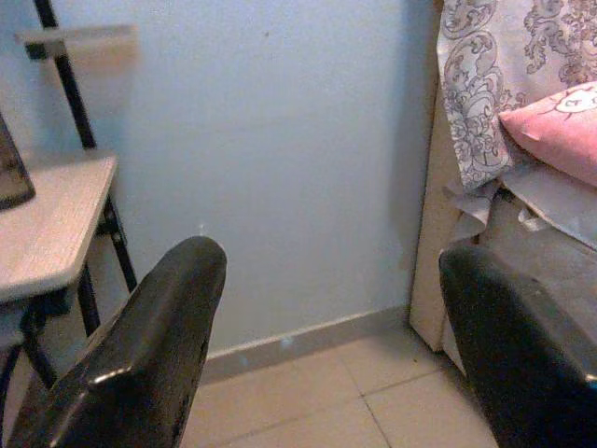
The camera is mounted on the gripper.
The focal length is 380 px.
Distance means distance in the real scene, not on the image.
Question: distance between the spot at (415, 380) and the spot at (480, 31)? Reply in plain English.
Answer: roughly 81.3 cm

Question: what depth is the spot at (417, 130) at
Reply in plain English.
Answer: Estimated at 90.1 cm.

Question: What depth does the camera see the spot at (544, 232) at? Reply in plain English.
Answer: Roughly 68.7 cm.

Question: If I'm looking through this camera, how far away is the spot at (256, 55)? Reply in plain English.
Answer: 72.7 cm or so.

Question: Tell me: the spot at (415, 380) or the spot at (506, 205), which is nearer the camera? Reply in plain English.
Answer: It's the spot at (506, 205).

